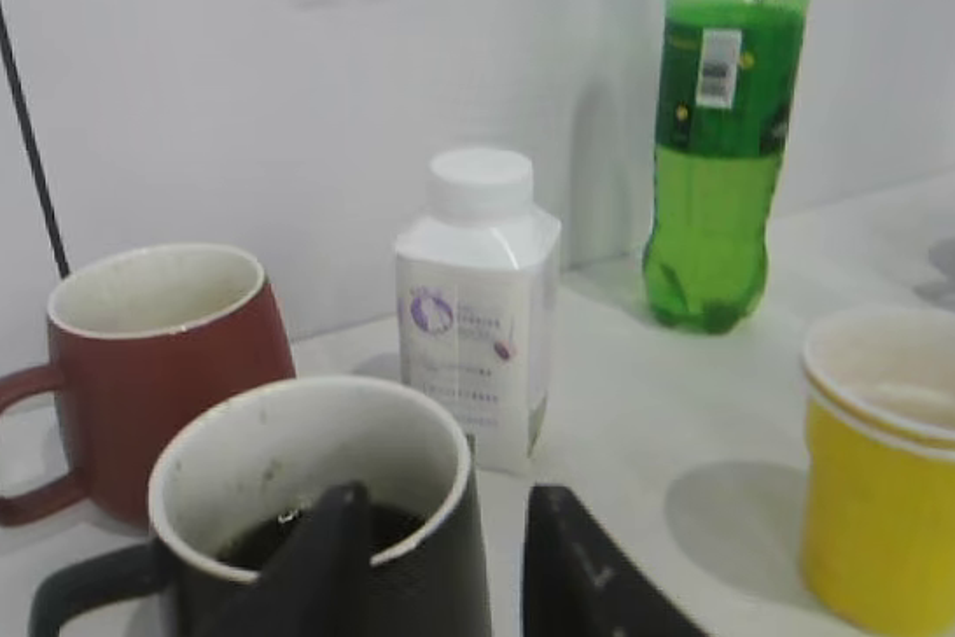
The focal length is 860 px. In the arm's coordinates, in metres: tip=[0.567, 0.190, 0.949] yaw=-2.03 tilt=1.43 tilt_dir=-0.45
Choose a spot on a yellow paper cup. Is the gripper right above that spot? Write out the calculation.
Yellow paper cup: at (892, 539)
Going straight down, the gripper lands: below the picture
Error right in the picture ≈ 0.124 m
Error up in the picture ≈ 0.099 m
Picture right, in the arm's axes = (cos(yaw), sin(yaw)) = (cos(-2.03), sin(-2.03)) = (-0.443, -0.896)
Picture up, in the arm's axes = (-sin(yaw), cos(yaw)) = (0.896, -0.443)
Move = error right × picture right + error up × picture up = 0.124 × (-0.443, -0.896) + 0.099 × (0.896, -0.443) = (0.034, -0.155) m
Goal = tip + move = (0.567, 0.190) + (0.034, -0.155) = (0.601, 0.035) m
Length of the move = √(0.034² + (-0.155)²) = 0.159 m
Lined up (within 0.02 m)? 0.159 ≥ 0.02, so no
